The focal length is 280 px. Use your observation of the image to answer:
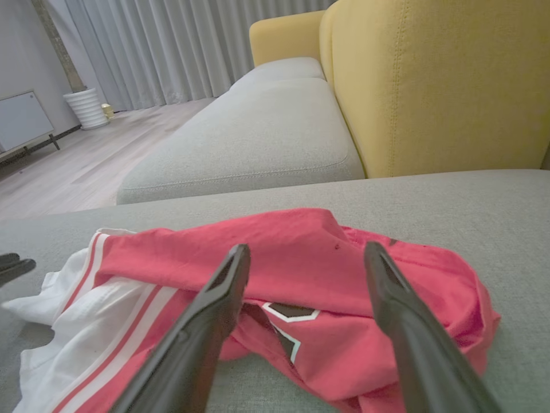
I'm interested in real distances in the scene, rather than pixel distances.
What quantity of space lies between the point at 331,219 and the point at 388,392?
4.05 inches

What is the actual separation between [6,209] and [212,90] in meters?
2.641

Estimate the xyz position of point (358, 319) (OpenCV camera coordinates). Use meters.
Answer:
(0.046, 0.063, 0.150)

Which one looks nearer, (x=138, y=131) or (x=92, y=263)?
(x=92, y=263)

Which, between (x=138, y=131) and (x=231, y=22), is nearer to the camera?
(x=138, y=131)

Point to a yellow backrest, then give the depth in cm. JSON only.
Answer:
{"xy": [451, 86], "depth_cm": 41.5}

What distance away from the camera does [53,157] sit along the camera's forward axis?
2449 mm

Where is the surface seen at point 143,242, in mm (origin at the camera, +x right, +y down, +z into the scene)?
(-89, 25, 198)

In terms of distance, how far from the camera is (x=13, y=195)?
5.958ft

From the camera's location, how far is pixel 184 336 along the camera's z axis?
7.2 centimetres

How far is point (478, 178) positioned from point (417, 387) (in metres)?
0.402

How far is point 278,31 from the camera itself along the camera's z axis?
8.240ft

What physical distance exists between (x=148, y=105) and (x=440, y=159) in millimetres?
4101

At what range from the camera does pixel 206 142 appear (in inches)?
28.14

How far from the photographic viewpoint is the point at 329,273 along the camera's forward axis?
16.5cm

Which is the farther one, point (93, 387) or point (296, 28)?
point (296, 28)

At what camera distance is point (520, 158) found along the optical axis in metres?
0.456

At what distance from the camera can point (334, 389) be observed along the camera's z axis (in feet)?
0.451
